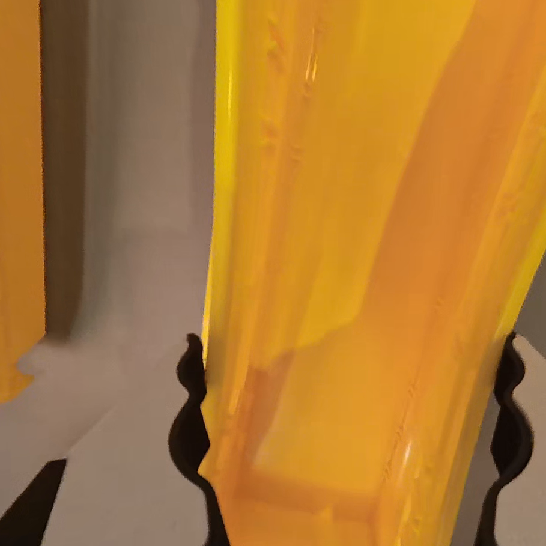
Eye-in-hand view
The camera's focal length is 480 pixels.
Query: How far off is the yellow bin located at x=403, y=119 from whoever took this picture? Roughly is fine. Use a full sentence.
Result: Looking through the camera, the yellow bin located at x=403, y=119 is about 221 millimeters away.
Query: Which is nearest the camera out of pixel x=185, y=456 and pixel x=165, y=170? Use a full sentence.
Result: Comparing pixel x=185, y=456 with pixel x=165, y=170, the nearer to the camera is pixel x=185, y=456.
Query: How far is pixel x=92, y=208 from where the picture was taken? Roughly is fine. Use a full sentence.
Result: The camera is separated from pixel x=92, y=208 by 327 millimeters.
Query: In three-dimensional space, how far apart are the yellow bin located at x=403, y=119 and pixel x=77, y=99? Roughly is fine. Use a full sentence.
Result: Measured point to point, the yellow bin located at x=403, y=119 and pixel x=77, y=99 are 185 millimeters apart.
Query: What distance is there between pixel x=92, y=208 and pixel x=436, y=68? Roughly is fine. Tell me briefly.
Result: Straight-line distance, pixel x=92, y=208 to pixel x=436, y=68: 212 millimeters.
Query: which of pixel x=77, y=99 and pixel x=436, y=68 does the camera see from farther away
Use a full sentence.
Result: Of pixel x=77, y=99 and pixel x=436, y=68, the more distant from the viewpoint is pixel x=77, y=99.
